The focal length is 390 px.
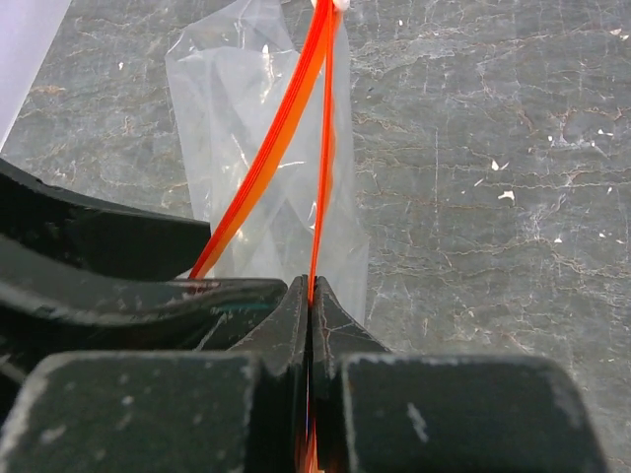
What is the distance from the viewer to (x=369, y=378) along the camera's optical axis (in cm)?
3.3

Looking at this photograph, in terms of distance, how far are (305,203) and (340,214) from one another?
33 millimetres

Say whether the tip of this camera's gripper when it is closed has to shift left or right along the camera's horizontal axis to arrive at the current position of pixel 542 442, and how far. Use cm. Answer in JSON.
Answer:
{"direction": "right", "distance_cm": 2.0}

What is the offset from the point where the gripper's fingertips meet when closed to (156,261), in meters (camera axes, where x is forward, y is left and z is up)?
(0.024, 0.070, 0.006)

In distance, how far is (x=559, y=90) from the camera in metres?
0.285

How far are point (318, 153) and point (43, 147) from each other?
14.71 inches

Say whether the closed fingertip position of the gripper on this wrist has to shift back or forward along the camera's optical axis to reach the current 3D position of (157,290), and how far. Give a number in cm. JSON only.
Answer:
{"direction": "back", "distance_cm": 3.6}

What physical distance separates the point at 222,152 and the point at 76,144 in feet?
0.698

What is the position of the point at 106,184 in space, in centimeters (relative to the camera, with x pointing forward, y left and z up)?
(42.6, 23.2, 5.9)

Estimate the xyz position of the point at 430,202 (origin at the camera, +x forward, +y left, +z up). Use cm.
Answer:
(30.1, -9.0, 2.8)

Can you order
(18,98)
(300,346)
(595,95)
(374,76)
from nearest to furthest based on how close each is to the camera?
1. (300,346)
2. (595,95)
3. (374,76)
4. (18,98)

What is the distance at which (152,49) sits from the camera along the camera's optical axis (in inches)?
17.51

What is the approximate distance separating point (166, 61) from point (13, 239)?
363 millimetres

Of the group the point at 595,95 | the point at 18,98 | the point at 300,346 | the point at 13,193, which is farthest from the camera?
the point at 18,98

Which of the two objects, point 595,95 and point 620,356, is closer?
point 620,356

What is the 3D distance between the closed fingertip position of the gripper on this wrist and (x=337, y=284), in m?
0.165

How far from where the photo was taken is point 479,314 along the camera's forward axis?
0.274m

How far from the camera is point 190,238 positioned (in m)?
0.181

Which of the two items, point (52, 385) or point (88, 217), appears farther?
point (88, 217)

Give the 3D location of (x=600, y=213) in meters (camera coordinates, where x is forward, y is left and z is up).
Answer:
(0.261, -0.195, 0.017)

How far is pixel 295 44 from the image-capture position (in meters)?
0.374

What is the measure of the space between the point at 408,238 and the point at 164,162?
266 millimetres

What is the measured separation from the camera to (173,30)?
0.440 m

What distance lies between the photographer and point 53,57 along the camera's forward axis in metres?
0.508

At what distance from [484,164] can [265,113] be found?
20.2 centimetres

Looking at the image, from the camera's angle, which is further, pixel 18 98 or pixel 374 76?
pixel 18 98

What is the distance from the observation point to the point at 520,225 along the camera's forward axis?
0.276m
